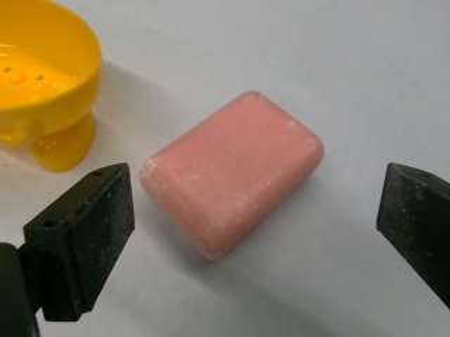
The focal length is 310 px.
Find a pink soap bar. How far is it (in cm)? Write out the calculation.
Location: (235, 172)
Endpoints: (172, 220), (287, 112)
Size in pixels = sqrt((287 - 172)**2 + (220 - 112)**2) = 158 px
Actual size ~ 7.5 cm
Depth = focal length * actual size / size in pixels = 310 * 7.5 / 158 = 14.7 cm
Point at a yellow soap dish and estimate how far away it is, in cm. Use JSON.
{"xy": [9, 72], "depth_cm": 16.4}
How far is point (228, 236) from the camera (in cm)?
12.5
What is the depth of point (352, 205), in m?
0.158
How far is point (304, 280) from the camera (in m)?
0.139
